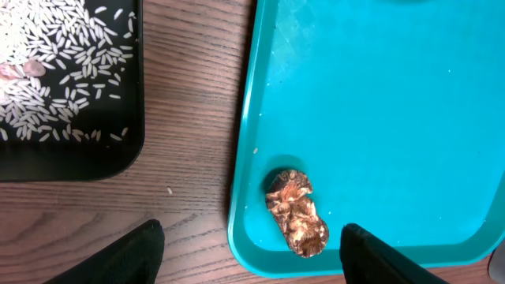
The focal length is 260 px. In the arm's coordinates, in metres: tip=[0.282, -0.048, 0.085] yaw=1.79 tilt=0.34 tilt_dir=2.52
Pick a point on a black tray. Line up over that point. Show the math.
Black tray: at (51, 160)
Where the gripper would land: (218, 160)
Offset right in the image ~ -0.096 m
Offset up in the image ~ 0.011 m
Image right, in the arm's axes = (cos(yaw), sin(yaw)) = (cos(1.79), sin(1.79)) = (-0.217, 0.976)
Image up, in the arm's axes = (-sin(yaw), cos(yaw)) = (-0.976, -0.217)
Move = offset right * image right + offset up * image up = -0.096 * (-0.217, 0.976) + 0.011 * (-0.976, -0.217) = (0.010, -0.096) m
New position = tip + move = (0.282, -0.048) + (0.010, -0.096) = (0.292, -0.144) m
Distance to move = sqrt(0.010**2 + (-0.096)**2) = 0.097 m
Lined up before moving (within 0.02 m)? 0.097 >= 0.02, so no
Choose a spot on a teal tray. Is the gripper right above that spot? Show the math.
Teal tray: at (374, 113)
Where the gripper would land: (218, 160)
Offset right in the image ~ 0.127 m
Offset up in the image ~ 0.031 m
Image right, in the arm's axes = (cos(yaw), sin(yaw)) = (cos(1.79), sin(1.79)) = (-0.217, 0.976)
Image up, in the arm's axes = (-sin(yaw), cos(yaw)) = (-0.976, -0.217)
Move = offset right * image right + offset up * image up = 0.127 * (-0.217, 0.976) + 0.031 * (-0.976, -0.217) = (-0.058, 0.117) m
New position = tip + move = (0.282, -0.048) + (-0.058, 0.117) = (0.224, 0.069) m
Distance to move = sqrt((-0.058)**2 + 0.117**2) = 0.131 m
Lined up (within 0.02 m)? 0.131 >= 0.02, so no
